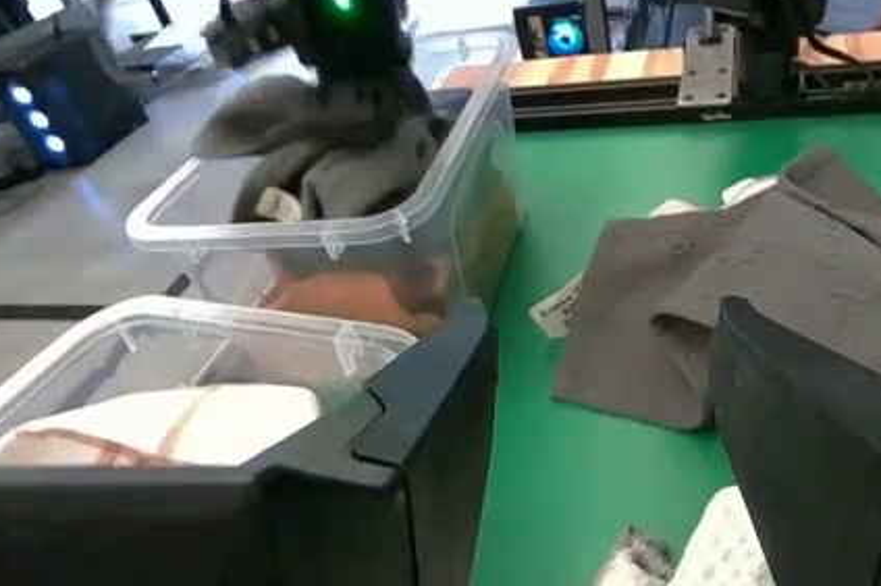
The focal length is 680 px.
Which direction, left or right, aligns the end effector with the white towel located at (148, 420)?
Left.
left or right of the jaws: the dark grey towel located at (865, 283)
Right.
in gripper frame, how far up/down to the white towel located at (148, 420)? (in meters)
Down: 0.115m.
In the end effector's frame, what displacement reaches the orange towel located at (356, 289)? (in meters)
Left: 0.110m, then down: 0.107m, then forward: 0.235m.
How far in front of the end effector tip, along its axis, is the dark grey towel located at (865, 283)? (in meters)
0.189m.
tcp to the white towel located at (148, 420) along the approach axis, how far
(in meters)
0.130m.
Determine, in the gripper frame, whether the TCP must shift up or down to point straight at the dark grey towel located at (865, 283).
Down.
